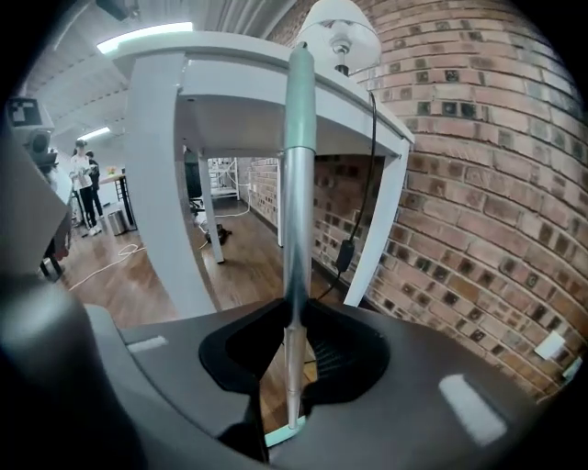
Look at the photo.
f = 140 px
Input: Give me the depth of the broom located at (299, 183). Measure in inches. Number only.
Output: 3.3
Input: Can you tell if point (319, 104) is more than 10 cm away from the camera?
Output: Yes
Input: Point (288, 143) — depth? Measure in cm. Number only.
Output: 8.2
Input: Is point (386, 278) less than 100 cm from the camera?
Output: Yes
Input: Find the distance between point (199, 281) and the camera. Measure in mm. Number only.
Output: 151
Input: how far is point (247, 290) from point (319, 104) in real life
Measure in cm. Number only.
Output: 82.4
